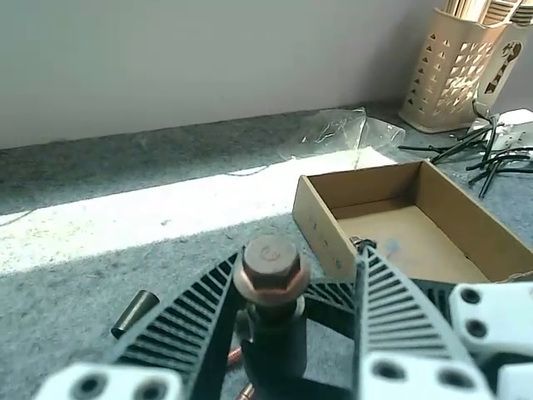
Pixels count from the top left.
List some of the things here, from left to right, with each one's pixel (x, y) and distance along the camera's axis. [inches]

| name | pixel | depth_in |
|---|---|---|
| white power strip | [80, 381] | 2.9 |
| dark metal cylinder | [144, 301] | 10.6 |
| copper rod | [234, 356] | 10.2 |
| dark metal cylinder | [281, 343] | 4.7 |
| clear plastic bag | [366, 141] | 18.9 |
| white power strip | [383, 375] | 2.9 |
| brown cardboard box | [418, 218] | 15.7 |
| beige plastic basket | [455, 53] | 19.8 |
| black cable | [468, 142] | 20.9 |
| white power strip | [489, 319] | 4.1 |
| black cable | [493, 170] | 19.4 |
| black cable | [493, 120] | 21.4 |

